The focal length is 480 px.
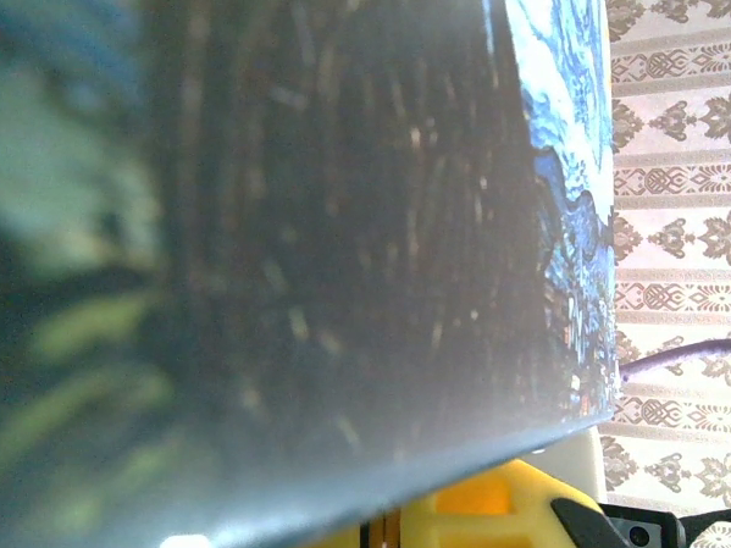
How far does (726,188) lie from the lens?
545 mm

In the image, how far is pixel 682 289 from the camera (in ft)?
1.84

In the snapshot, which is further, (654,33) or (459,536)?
(654,33)

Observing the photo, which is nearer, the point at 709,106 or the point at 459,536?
the point at 459,536

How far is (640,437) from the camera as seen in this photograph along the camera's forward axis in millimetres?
575

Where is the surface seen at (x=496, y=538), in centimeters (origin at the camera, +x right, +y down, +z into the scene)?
(1.6, 3.3, 5.8)

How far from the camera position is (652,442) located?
1.873 feet

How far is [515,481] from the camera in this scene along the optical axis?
0.224ft

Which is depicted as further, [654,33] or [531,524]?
[654,33]

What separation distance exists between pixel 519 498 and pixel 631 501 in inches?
25.52

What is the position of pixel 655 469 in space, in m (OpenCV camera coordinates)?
(0.353, 0.237, 0.569)

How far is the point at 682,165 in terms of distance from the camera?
56.1cm

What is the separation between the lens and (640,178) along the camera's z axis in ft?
1.90

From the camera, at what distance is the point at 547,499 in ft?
0.21

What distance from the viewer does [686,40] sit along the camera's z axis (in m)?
0.56

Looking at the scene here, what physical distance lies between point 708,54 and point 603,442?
1.587 feet

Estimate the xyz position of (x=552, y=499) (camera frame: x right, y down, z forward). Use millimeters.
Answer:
(25, 30, 63)

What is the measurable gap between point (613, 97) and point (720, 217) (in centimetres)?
19.2

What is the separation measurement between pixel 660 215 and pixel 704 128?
0.363 ft

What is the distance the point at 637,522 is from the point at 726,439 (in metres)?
0.52

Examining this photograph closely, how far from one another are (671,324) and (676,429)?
0.13 metres
